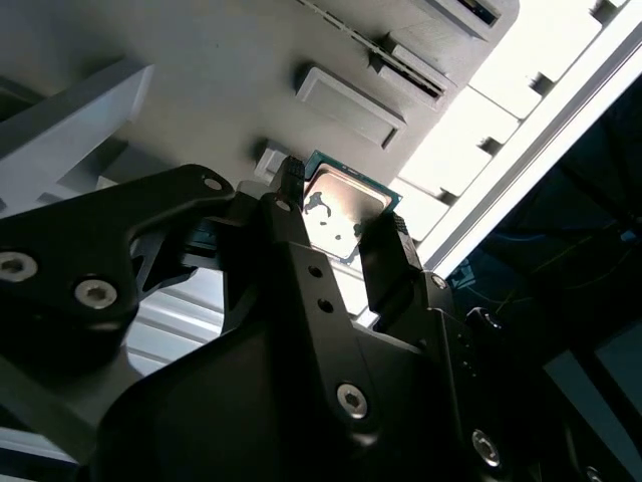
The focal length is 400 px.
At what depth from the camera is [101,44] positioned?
190mm

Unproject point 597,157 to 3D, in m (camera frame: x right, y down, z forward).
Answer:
(0.782, -0.229, 1.107)

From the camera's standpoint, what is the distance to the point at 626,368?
119.1 centimetres

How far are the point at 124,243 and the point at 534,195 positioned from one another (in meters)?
1.280

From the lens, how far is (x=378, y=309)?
134mm

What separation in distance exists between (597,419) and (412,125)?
164.0 cm

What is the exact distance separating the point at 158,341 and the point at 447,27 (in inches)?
11.77

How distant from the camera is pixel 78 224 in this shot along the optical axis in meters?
0.075

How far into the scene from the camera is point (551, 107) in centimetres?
22.1

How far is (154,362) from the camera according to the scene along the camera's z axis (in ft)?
1.100

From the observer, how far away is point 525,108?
0.221 meters

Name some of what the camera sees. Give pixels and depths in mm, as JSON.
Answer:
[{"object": "cpu", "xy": [347, 213], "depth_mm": 149}]

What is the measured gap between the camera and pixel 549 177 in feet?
3.719

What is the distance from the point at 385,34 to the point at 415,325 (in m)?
0.149

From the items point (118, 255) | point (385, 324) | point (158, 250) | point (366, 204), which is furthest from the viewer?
point (366, 204)

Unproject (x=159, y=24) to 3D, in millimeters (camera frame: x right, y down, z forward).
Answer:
(-76, -101, 186)

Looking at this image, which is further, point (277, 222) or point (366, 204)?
point (366, 204)

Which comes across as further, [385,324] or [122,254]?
[385,324]
